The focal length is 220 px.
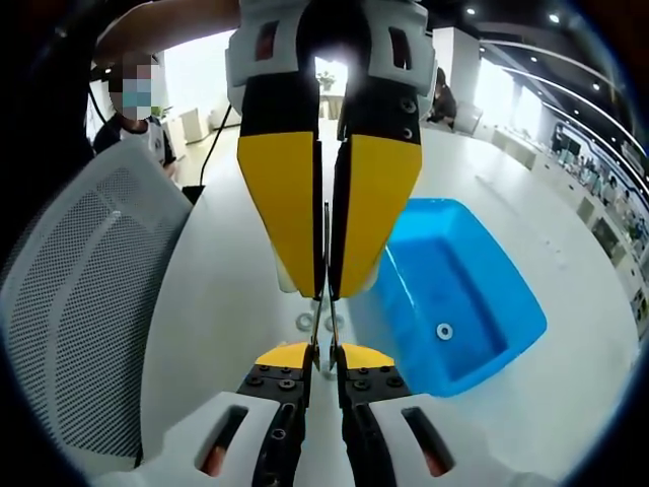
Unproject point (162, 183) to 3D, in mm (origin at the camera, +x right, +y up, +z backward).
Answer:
(-230, 91, -227)

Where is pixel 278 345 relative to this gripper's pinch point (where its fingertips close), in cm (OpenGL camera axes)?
(-4.0, -1.1, -2.1)

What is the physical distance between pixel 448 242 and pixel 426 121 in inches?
87.20

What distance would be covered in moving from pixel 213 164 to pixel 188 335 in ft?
8.675

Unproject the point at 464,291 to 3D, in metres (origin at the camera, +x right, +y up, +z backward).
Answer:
(0.135, -0.043, -0.176)

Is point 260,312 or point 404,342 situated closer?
point 404,342

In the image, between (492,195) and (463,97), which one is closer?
(492,195)

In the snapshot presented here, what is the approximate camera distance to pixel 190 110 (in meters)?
2.582

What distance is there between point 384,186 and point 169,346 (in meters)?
0.197

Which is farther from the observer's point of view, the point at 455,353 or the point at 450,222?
the point at 450,222

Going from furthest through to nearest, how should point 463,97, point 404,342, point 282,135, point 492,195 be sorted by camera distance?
point 463,97 > point 492,195 > point 404,342 > point 282,135

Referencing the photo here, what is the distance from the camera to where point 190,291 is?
17.5 centimetres

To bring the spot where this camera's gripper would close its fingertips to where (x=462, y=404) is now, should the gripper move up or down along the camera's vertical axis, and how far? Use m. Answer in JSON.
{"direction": "down", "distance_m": 0.056}

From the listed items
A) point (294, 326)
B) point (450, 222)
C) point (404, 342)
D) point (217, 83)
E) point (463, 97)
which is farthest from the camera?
point (217, 83)

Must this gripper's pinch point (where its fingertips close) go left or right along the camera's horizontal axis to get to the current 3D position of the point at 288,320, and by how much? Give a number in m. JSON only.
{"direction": "left", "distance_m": 0.035}

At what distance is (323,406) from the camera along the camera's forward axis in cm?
11.5

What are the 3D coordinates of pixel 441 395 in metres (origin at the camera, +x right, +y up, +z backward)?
(0.058, -0.075, -0.079)

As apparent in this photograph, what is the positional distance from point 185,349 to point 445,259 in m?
0.265

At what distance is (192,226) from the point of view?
0.807ft

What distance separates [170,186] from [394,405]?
1.115 feet

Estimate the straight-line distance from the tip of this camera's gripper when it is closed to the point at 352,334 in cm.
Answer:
3.3

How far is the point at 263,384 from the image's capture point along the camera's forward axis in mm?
66

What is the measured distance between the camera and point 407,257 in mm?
208

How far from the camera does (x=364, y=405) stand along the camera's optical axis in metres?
0.057

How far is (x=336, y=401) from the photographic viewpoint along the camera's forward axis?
11.8 cm

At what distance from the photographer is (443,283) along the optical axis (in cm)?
18.4

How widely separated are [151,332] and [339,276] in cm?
19.6
